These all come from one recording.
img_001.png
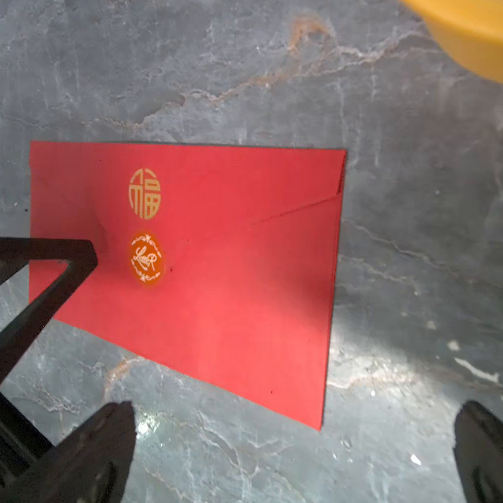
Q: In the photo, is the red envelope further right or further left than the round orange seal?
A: right
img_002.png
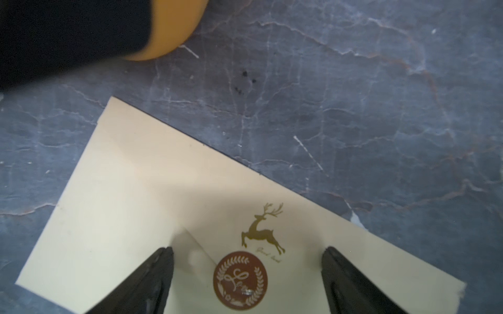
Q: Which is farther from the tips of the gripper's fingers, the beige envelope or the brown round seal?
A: the beige envelope
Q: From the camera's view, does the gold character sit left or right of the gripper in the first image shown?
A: left
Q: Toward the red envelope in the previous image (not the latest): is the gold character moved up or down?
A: down
